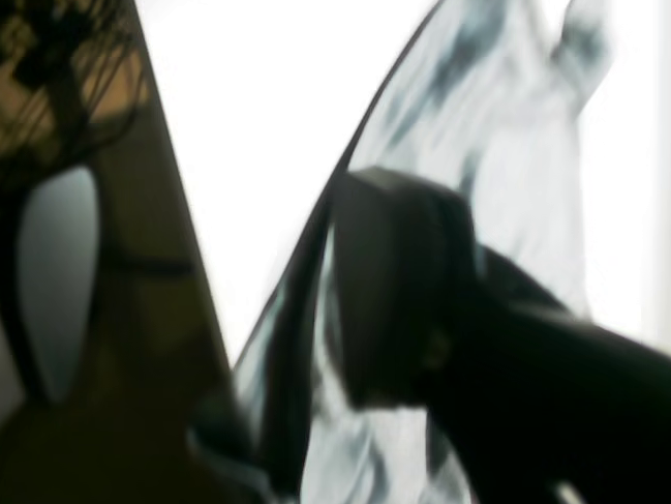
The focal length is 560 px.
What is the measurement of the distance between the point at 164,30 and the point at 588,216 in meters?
0.524

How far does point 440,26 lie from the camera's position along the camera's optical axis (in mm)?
359

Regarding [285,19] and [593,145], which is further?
[593,145]

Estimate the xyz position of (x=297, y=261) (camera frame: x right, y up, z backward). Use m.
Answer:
(-0.019, -0.004, -0.274)

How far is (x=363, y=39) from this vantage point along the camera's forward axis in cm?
30.9

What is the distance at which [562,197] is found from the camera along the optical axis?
560 millimetres

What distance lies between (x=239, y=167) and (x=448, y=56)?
174 millimetres

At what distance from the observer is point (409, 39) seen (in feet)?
1.121

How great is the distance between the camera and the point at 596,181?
2.064 feet

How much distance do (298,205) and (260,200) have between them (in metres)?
0.026

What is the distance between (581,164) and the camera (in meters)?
0.584

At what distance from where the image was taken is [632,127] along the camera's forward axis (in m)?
0.702

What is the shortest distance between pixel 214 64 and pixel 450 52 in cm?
18.1

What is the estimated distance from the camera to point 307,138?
28.5cm

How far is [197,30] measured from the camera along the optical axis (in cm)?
22.4

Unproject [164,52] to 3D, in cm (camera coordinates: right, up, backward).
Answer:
(-6.8, 8.0, -21.3)

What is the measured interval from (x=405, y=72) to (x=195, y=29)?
0.499 ft

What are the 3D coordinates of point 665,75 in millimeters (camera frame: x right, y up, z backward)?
(407, 225, -796)

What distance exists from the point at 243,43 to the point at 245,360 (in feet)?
0.458

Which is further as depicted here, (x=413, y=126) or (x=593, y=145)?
(x=593, y=145)
